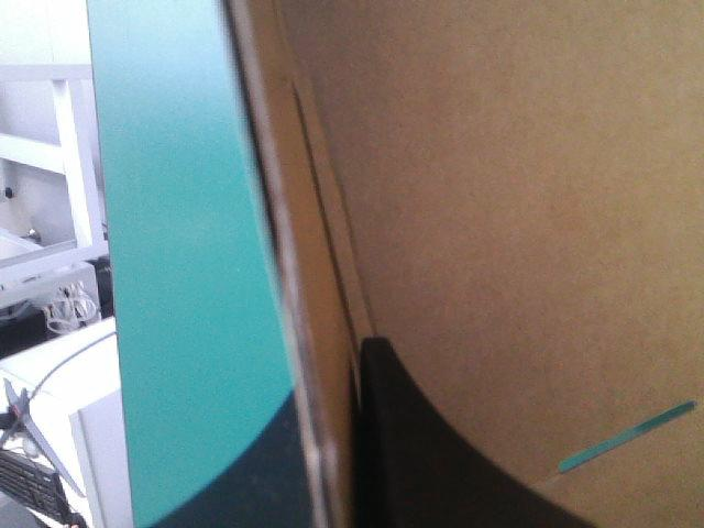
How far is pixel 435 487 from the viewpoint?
0.07 metres

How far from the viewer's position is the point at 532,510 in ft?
0.19

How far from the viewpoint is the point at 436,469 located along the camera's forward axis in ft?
0.23

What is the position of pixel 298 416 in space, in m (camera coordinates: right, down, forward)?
(-0.008, 0.028, 0.085)

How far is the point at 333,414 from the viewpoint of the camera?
8.7cm

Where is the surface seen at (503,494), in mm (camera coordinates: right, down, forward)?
(18, 30, 63)

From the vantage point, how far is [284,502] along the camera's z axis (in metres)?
0.06

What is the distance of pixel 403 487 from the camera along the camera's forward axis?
0.215 feet

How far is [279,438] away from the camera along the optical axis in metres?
0.08

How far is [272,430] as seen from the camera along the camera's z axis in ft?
0.27

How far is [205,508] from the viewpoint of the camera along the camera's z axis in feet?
0.20

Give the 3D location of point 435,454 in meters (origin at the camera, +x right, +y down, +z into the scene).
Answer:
(0.012, 0.029, 0.074)
